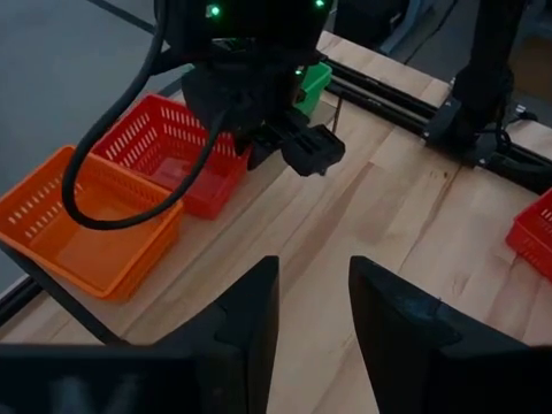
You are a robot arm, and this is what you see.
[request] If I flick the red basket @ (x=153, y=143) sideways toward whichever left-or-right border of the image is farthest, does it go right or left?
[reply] right
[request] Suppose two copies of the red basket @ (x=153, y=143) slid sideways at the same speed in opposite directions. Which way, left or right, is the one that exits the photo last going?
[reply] right
